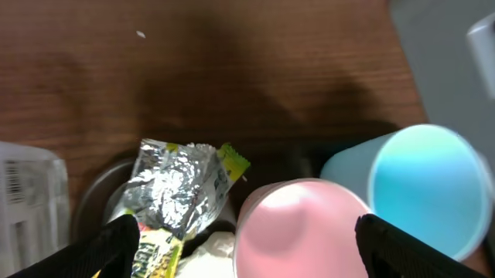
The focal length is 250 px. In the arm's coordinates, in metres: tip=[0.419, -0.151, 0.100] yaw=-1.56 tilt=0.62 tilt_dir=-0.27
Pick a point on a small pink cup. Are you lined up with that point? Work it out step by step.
Small pink cup: at (302, 212)
Spot straight below the gripper: (221, 198)
Offset right in the image ≈ 0.063 m
Offset up in the image ≈ -0.011 m
Image right, in the arm's axes = (cos(yaw), sin(yaw)) = (cos(-1.56), sin(-1.56)) = (0.011, -1.000)
Image up, in the arm's axes = (-sin(yaw), cos(yaw)) = (1.000, 0.011)
Move = offset right × image right + offset up × image up = 0.063 × (0.011, -1.000) + (-0.011) × (1.000, 0.011) = (-0.010, -0.063) m
New position = tip + move = (0.419, -0.151) + (-0.010, -0.063) = (0.409, -0.214) m
Distance to move = √((-0.010)² + (-0.063)²) = 0.064 m
Lined up (within 0.02 m)? 0.064 ≥ 0.02, so no
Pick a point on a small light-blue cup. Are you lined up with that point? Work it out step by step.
Small light-blue cup: at (414, 171)
Spot straight below the gripper: (221, 198)
Offset right in the image ≈ 0.126 m
Offset up in the image ≈ 0.023 m
Image right, in the arm's axes = (cos(yaw), sin(yaw)) = (cos(-1.56), sin(-1.56)) = (0.011, -1.000)
Image up, in the arm's axes = (-sin(yaw), cos(yaw)) = (1.000, 0.011)
Move = offset right × image right + offset up × image up = 0.126 × (0.011, -1.000) + 0.023 × (1.000, 0.011) = (0.024, -0.126) m
New position = tip + move = (0.419, -0.151) + (0.024, -0.126) = (0.443, -0.277) m
Distance to move = √(0.024² + (-0.126)²) = 0.128 m
Lined up (within 0.02 m)? 0.128 ≥ 0.02, so no
